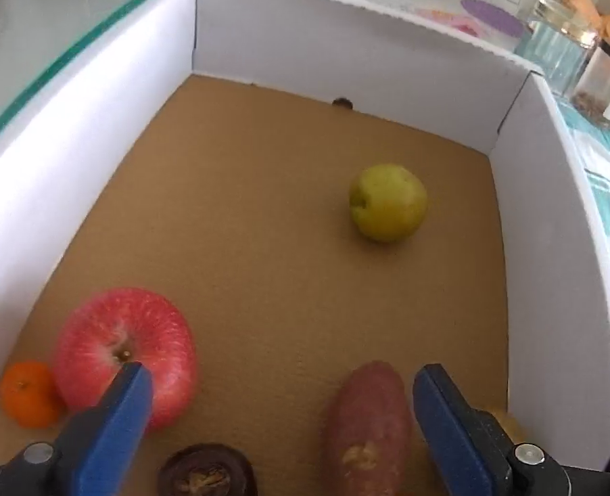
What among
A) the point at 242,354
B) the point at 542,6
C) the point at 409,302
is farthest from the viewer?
the point at 542,6

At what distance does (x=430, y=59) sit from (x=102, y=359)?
30.9 cm

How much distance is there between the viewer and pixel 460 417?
85 millimetres

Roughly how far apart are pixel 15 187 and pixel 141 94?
0.137 metres

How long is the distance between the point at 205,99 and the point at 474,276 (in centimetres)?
25.4

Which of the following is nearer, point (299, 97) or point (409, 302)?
point (409, 302)

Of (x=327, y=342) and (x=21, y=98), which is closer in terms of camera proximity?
(x=327, y=342)

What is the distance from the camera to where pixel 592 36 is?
1.250 feet

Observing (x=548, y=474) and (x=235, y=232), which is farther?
(x=235, y=232)

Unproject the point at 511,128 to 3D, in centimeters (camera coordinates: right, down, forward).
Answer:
(17.6, -10.1, 31.4)

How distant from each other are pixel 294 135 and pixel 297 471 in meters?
0.240

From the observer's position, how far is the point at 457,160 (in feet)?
1.125

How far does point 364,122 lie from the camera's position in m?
0.346

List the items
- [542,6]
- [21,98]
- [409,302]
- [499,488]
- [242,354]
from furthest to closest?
[542,6], [21,98], [409,302], [242,354], [499,488]

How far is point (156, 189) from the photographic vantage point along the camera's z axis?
0.267 meters

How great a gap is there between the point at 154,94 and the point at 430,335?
0.855ft

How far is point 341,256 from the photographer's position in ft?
0.867

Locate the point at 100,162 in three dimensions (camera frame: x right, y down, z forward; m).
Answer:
(-0.131, -0.056, 0.242)

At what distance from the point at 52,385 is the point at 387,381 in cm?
15.9

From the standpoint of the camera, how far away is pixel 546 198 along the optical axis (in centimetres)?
24.3

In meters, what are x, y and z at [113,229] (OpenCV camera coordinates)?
(-0.119, -0.012, 0.243)

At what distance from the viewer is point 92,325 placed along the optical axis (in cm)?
15.3

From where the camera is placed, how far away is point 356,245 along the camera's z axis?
270 millimetres
